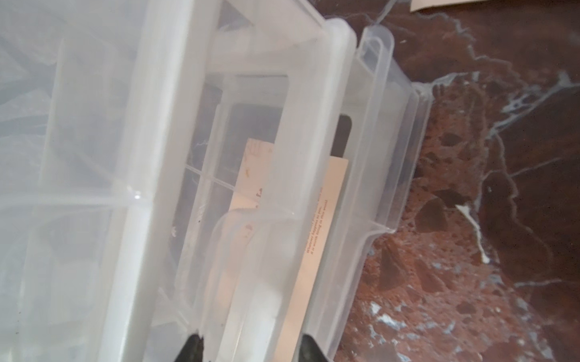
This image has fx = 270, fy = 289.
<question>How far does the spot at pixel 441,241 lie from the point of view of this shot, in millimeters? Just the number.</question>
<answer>152</answer>
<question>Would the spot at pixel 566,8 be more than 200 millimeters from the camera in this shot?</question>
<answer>No.</answer>
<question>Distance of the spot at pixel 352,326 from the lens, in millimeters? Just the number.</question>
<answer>172</answer>
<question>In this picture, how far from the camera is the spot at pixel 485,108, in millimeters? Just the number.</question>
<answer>149</answer>
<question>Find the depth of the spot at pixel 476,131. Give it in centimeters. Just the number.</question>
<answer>15.0</answer>
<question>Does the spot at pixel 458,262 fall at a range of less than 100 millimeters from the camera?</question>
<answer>No.</answer>
